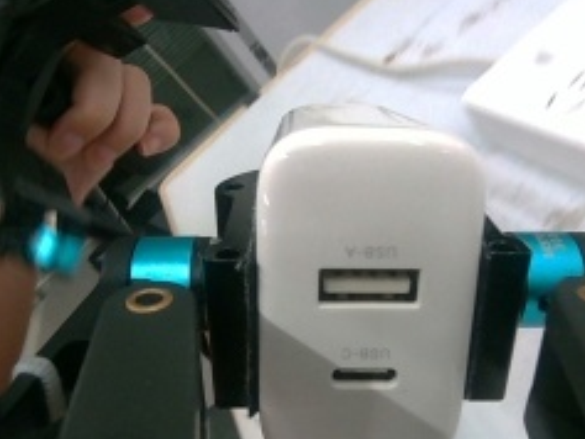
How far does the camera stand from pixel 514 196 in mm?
251

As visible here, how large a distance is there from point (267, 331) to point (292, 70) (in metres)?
0.51

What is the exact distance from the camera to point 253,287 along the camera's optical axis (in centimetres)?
8.2

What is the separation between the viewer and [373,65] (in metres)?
0.44

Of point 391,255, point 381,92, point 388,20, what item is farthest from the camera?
point 388,20

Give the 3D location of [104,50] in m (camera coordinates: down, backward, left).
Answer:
(-0.066, -0.214, 0.074)

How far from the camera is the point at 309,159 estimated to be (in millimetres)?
76

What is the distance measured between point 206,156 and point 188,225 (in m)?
0.11

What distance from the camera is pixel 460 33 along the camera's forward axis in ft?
1.29

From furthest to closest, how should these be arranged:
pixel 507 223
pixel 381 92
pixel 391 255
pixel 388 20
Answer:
pixel 388 20 > pixel 381 92 > pixel 507 223 > pixel 391 255

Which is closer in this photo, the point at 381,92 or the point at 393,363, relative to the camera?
the point at 393,363

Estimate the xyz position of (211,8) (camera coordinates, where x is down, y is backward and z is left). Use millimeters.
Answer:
(-68, -176, 26)

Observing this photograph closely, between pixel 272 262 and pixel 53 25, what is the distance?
164 mm

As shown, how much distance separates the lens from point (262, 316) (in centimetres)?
8.3

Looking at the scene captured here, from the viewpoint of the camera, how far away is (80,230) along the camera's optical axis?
0.16m

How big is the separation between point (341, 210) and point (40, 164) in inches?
5.63

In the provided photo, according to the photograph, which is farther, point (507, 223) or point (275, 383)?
point (507, 223)

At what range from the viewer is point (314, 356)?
0.278ft

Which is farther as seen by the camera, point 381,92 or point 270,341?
point 381,92

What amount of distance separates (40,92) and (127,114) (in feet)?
0.11

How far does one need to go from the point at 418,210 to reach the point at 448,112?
275mm

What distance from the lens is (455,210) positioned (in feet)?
0.26

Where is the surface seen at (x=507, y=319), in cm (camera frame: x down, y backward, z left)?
(1.6, -8.6, -3.5)
